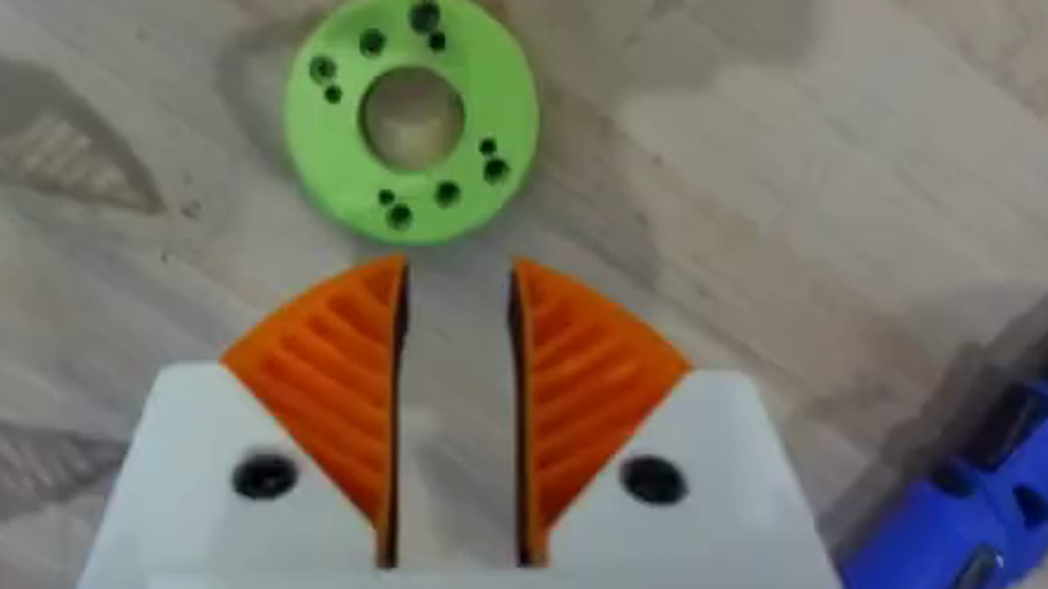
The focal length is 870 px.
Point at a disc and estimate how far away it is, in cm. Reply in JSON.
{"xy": [412, 117], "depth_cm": 31.7}
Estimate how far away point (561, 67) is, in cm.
31.5
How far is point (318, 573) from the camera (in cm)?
12.0
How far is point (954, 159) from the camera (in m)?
0.325
